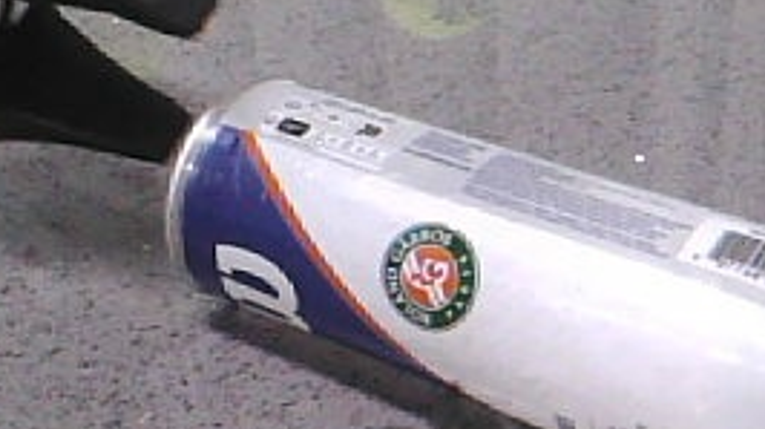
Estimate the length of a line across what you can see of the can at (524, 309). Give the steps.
Real size ~ 6.8 cm
Opposite edges: (488, 401), (579, 174)
Size in pixels = sqrt((579 - 488)**2 + (401 - 174)**2) = 245 px
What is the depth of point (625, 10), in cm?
65.1
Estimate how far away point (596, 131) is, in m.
0.559
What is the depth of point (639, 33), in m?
0.630
